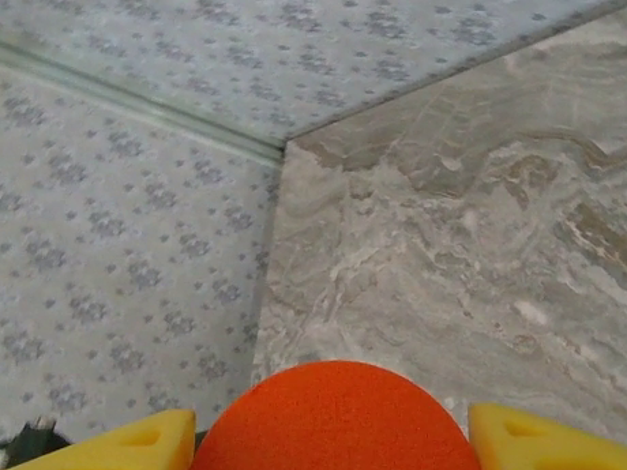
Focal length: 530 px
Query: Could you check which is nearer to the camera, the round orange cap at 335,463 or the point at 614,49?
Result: the round orange cap at 335,463
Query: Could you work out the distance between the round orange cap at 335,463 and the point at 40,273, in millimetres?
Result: around 694mm
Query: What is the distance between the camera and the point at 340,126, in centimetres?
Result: around 72.8cm
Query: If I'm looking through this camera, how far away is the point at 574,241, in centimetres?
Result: around 42.0cm
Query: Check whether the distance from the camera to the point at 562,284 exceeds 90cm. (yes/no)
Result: no
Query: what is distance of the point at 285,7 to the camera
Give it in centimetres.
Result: around 52.4cm
